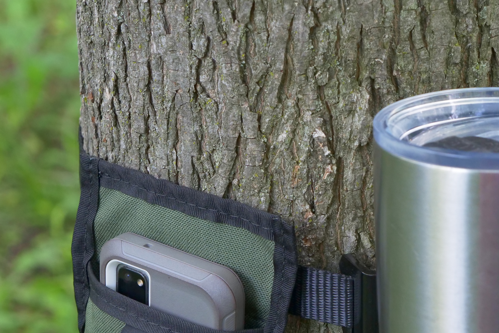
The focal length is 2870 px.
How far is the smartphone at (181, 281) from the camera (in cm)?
131.2
